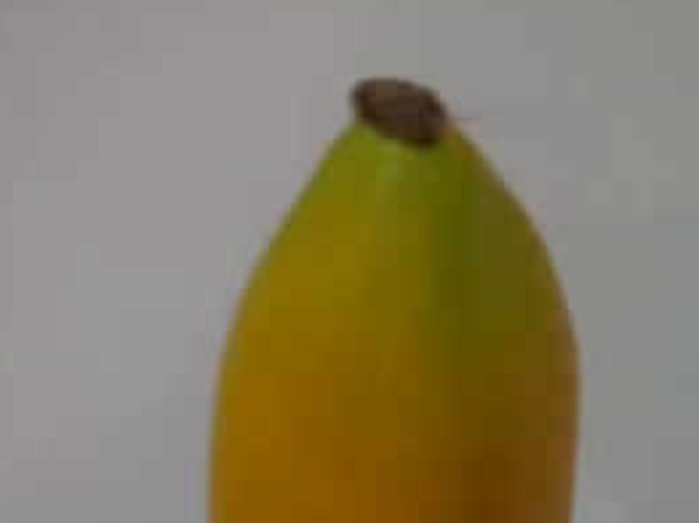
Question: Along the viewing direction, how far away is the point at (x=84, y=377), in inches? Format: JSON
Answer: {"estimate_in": 14.0}

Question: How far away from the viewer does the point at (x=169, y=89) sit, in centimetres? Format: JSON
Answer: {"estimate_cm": 41.6}

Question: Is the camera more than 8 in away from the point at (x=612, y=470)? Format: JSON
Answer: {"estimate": true}

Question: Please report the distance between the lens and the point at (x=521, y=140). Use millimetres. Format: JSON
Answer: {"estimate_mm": 367}

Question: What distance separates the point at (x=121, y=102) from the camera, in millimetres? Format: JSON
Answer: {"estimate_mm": 419}

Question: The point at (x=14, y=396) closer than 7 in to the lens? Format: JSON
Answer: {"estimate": false}

